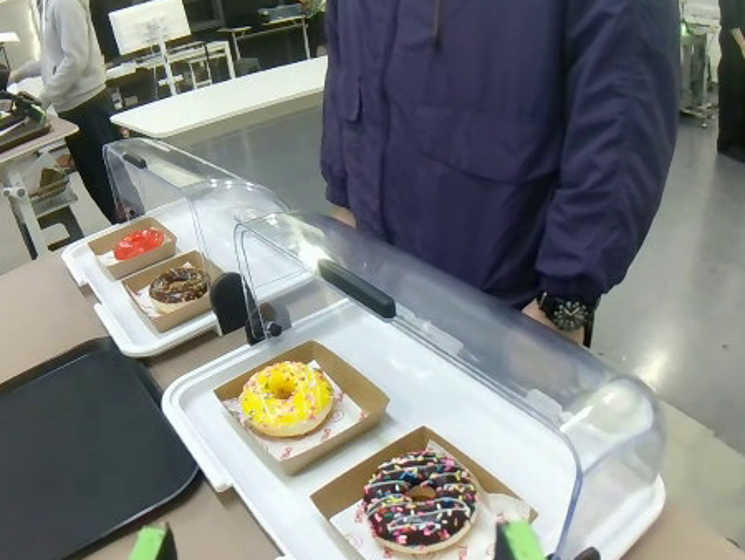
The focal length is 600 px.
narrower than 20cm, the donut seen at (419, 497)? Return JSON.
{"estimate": true}

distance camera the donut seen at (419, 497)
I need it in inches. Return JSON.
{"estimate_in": 18.1}

